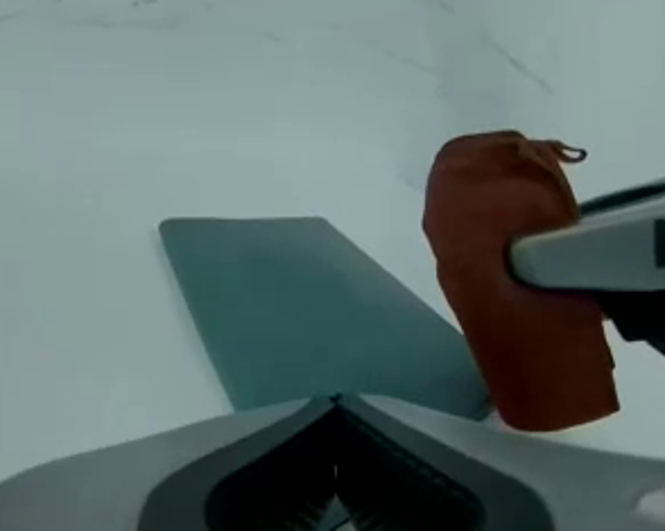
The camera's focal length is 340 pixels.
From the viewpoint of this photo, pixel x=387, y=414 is 97 mm away.
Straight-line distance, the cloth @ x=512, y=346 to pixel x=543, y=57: 851 mm.
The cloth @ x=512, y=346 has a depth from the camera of 148 mm.
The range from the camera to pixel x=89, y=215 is 233 mm.
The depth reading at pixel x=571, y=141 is 954 mm.
